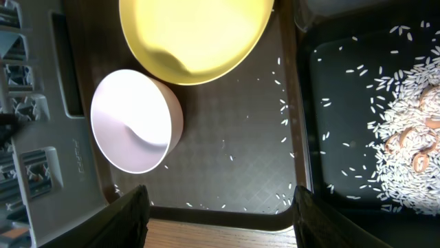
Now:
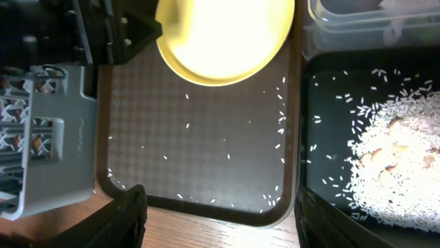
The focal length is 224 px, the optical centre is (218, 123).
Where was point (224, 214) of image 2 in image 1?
[237, 219]
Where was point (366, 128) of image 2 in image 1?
[390, 104]
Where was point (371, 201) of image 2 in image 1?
[405, 190]
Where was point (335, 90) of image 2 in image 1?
[344, 63]
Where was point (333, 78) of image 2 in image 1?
[340, 48]
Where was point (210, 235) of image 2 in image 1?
[227, 240]
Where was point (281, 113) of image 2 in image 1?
[282, 101]
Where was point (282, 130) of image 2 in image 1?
[286, 121]
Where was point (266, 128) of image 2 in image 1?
[268, 121]
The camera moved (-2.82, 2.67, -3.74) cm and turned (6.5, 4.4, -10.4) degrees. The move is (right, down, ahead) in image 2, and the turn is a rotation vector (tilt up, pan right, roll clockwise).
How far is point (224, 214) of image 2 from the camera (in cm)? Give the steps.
Same point in image 1: (237, 219)
Lens distortion: small
With the camera's turn undone = (237, 219) rotated by (-6.5, -4.4, 10.4) degrees = (199, 251)
Shift in y = 251 − 214 = 37 px
Pixels from centre = 251 − 123 = 128 px
Depth = (focal length × move down − pixels from centre × move ahead) / shift = (224 × 2.67 − 128 × (-3.74)) / 37 = (598.08 − (-478.72)) / 37 = 1076.8 / 37 = 29.1 cm
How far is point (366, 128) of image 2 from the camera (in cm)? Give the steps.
Same point in image 1: (390, 104)
Lens distortion: small
With the camera's turn undone = (390, 104) rotated by (-6.5, -4.4, 10.4) degrees = (363, 158)
Shift in y = 158 − 128 = 30 px
Pixels from centre = 158 − 123 = 35 px
Depth = (focal length × move down − pixels from centre × move ahead) / shift = (224 × 2.67 − 35 × (-3.74)) / 30 = (598.08 − (-130.9)) / 30 = 728.98 / 30 = 24.3 cm
